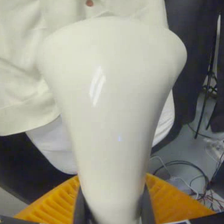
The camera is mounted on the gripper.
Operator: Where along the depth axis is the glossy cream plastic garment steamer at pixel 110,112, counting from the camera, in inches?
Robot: 4.2 inches
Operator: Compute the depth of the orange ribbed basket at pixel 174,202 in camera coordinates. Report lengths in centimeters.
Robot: 10.0 centimeters
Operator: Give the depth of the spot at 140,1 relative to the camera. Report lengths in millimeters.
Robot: 328 millimeters
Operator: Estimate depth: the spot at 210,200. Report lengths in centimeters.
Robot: 89.4 centimeters
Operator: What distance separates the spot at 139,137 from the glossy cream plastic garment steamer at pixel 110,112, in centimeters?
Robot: 2.4 centimeters
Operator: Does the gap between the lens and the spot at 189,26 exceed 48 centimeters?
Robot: yes
